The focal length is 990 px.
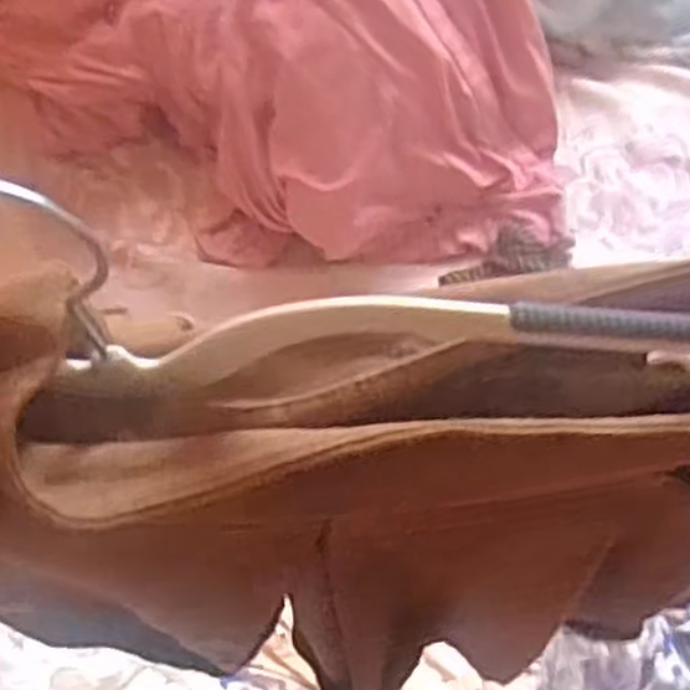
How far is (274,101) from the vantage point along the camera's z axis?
1.055 m

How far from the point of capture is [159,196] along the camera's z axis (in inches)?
49.18

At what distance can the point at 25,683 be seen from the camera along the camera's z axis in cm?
86.9

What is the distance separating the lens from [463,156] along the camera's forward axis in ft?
3.738

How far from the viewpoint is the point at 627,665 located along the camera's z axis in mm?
850

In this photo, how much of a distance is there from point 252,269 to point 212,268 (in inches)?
1.92

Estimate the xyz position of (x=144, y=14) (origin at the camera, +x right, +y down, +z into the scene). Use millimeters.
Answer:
(-214, -349, 1121)

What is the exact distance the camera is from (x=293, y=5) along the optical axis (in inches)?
40.83

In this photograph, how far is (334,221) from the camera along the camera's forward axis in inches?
42.35

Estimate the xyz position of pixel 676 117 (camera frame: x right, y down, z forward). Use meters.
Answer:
(0.403, -0.270, 1.234)

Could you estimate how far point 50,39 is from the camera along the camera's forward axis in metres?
1.242

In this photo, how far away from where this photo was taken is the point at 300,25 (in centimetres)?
103.6

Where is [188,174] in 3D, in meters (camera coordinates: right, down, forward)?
(-0.194, -0.206, 1.275)
